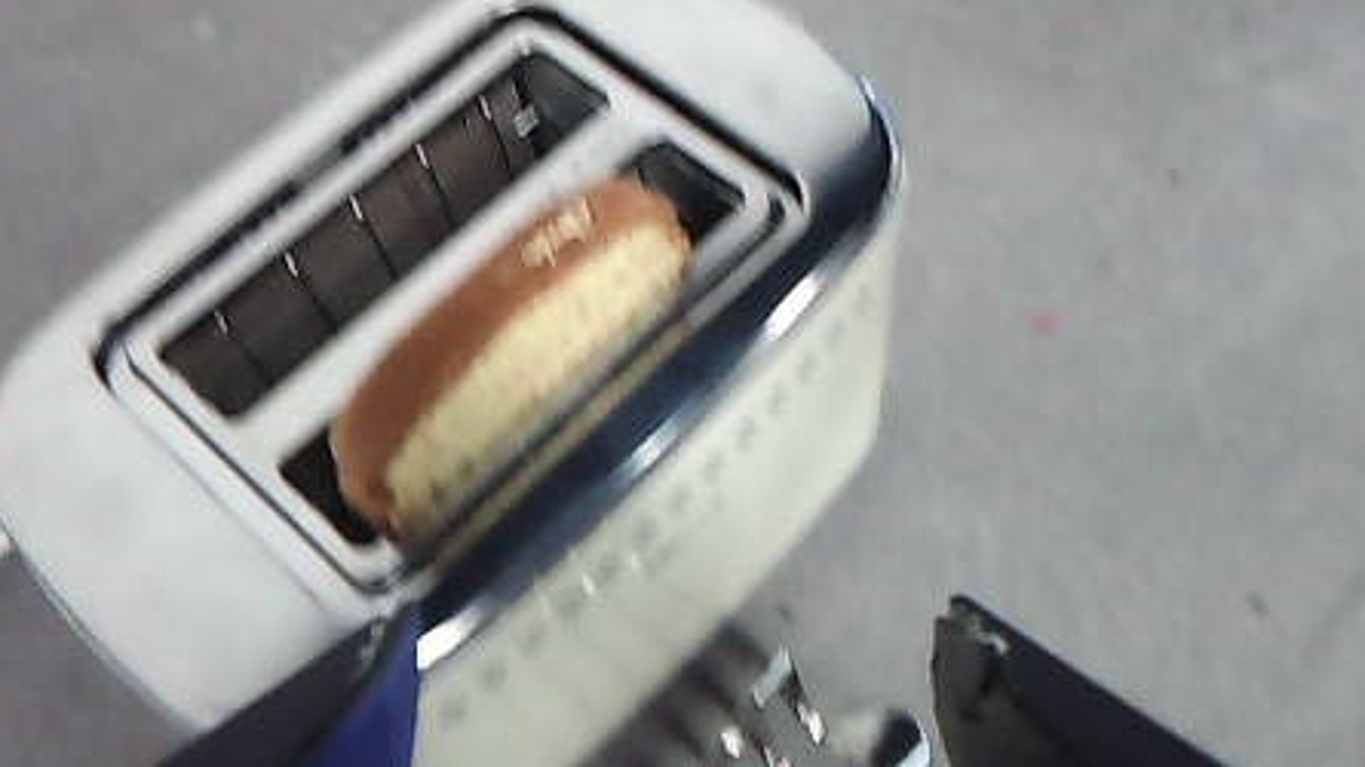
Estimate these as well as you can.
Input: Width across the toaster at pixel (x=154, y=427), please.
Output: 9.7 inches
